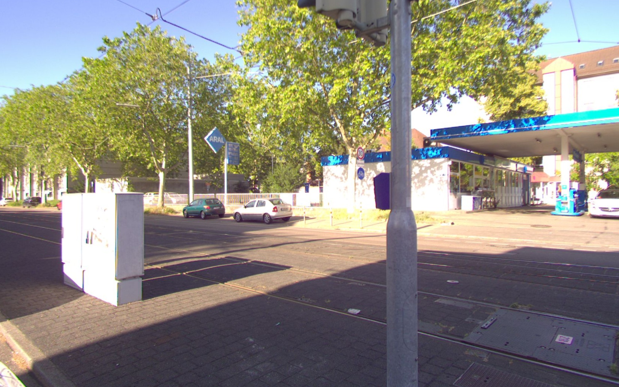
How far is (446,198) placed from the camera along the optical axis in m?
23.0

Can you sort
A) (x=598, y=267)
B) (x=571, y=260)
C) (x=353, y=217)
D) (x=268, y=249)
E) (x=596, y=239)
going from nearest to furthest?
(x=598, y=267)
(x=571, y=260)
(x=268, y=249)
(x=596, y=239)
(x=353, y=217)

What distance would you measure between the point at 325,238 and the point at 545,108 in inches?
1916

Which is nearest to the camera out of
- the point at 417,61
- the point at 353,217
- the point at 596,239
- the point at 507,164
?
the point at 417,61

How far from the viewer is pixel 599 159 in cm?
3778

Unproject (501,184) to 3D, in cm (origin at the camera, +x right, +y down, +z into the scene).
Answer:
(1648, -73, 3268)

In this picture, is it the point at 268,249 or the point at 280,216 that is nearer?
the point at 268,249

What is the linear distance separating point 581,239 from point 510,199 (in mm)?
24346

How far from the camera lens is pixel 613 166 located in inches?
1767

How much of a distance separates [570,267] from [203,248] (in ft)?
26.3

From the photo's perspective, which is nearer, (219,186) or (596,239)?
(596,239)

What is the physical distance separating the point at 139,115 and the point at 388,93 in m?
36.1

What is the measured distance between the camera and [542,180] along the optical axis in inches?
1905

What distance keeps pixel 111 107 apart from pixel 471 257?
28.3 m

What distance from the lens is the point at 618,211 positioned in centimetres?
1864

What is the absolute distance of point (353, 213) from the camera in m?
21.7

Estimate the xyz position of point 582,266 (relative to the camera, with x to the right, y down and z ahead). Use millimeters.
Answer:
(5049, 1312, 7090)

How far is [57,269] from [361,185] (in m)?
21.6

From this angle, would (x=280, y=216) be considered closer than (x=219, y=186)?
Yes

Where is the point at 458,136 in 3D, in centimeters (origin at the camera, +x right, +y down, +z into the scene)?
(877, -328, 2225)

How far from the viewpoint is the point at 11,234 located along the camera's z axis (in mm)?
14129

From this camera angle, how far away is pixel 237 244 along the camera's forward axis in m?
10.7

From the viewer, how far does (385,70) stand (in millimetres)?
1856
